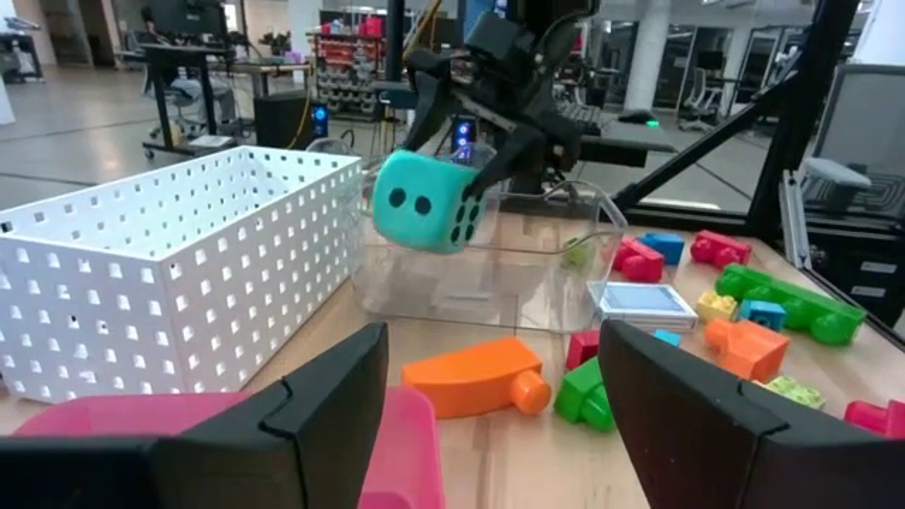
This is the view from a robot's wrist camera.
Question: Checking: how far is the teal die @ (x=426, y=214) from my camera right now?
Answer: ~387 mm

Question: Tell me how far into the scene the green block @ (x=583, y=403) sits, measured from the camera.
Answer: ~310 mm

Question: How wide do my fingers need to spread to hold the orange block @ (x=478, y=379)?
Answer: ~46 mm

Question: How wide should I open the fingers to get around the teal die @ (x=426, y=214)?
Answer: ~100 mm

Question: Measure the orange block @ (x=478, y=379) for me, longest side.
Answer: ~95 mm

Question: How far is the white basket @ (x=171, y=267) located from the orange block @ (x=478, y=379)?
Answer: ~198 mm

